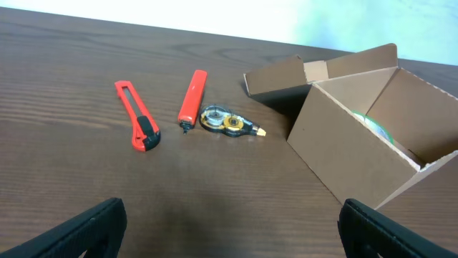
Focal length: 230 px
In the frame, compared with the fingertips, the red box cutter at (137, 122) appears higher.
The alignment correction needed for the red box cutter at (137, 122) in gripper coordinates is 12.1 cm to the left and 5.2 cm down.
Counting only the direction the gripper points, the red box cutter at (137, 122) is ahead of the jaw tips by 20.2 cm.
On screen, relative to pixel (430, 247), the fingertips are higher.
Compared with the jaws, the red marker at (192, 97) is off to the left.
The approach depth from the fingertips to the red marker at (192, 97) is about 23.5 cm.
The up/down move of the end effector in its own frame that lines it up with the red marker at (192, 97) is 2.8 cm down.
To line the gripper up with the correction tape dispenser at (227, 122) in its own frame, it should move 0.5 cm to the left and 6.3 cm down.
